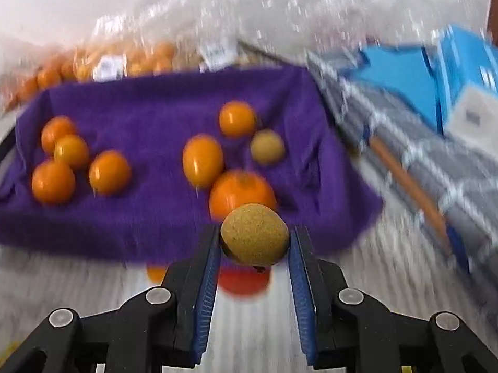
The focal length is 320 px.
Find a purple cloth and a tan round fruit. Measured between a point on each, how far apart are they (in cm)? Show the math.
Purple cloth: pixel (145, 117), depth ≈ 33.5 cm
Tan round fruit: pixel (255, 235), depth ≈ 10.9 cm
Gap in the image plane ≈ 13.7 cm
Depth gap = 33.5 - 10.9 = 22.6 cm
Distance = sqrt(gap in the image plane^2 + depth gap^2) = sqrt(13.7^2 + 22.6^2) = 26.4 cm
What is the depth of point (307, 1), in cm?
41.5
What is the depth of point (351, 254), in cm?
20.1
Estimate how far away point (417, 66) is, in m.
0.33
